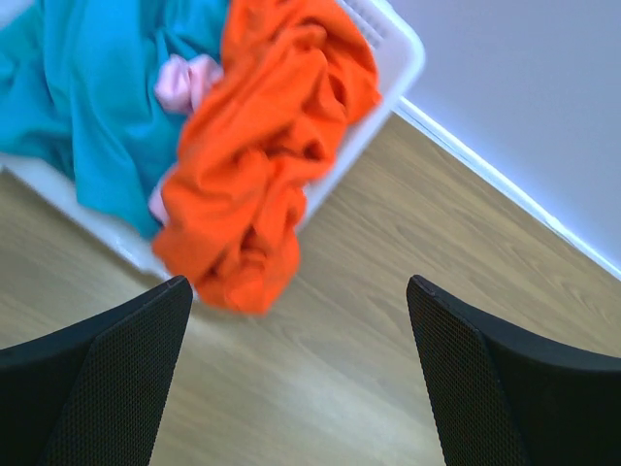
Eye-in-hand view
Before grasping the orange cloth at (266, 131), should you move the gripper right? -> No.
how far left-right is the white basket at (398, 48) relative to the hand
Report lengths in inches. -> 3.8 in to the right, approximately.
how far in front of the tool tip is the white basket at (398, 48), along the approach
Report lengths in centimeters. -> I'd say 32.4 cm.
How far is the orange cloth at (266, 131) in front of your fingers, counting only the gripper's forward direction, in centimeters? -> 12.3 cm in the pointing direction.
